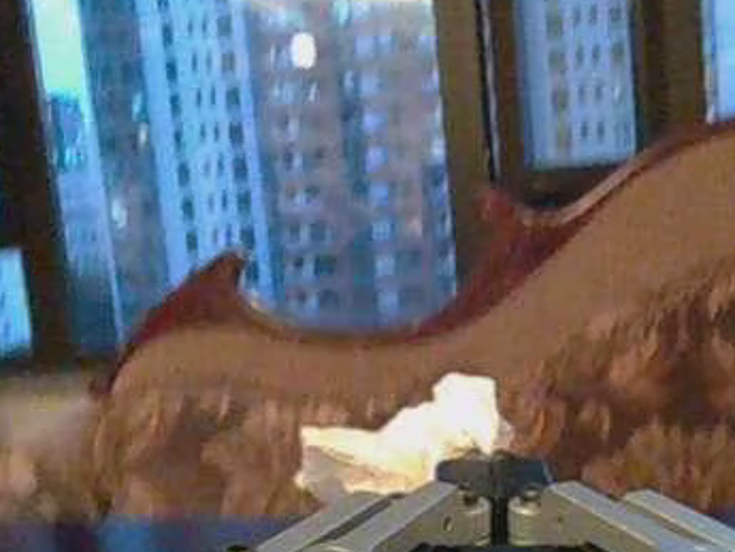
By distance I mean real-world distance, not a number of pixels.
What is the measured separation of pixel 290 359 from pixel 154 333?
31.1 cm

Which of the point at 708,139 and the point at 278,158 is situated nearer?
the point at 708,139

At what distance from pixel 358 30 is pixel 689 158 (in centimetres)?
118.2

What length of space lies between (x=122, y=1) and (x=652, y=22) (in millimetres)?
1500

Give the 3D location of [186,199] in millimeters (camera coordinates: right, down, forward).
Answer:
(-527, -228, 2539)

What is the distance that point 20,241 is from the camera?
2664mm

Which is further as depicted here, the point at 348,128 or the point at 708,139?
the point at 348,128

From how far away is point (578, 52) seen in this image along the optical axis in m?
2.170

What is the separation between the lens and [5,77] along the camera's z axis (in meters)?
2.590

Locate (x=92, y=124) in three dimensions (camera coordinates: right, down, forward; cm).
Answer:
(-80.5, -45.0, 256.4)

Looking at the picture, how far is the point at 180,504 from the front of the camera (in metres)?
1.439

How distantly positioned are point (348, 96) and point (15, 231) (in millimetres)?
1116

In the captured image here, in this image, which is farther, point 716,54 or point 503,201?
point 716,54

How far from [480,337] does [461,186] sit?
0.862 m

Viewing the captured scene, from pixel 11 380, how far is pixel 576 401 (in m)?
2.014

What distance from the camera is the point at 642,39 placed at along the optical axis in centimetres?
214.0

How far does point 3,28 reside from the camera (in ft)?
8.420

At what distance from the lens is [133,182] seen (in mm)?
2564

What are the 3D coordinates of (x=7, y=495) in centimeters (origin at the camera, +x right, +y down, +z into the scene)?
(-55.6, 34.2, 135.5)

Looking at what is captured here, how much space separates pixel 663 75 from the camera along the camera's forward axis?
214.2 centimetres

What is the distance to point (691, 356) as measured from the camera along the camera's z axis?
1245mm
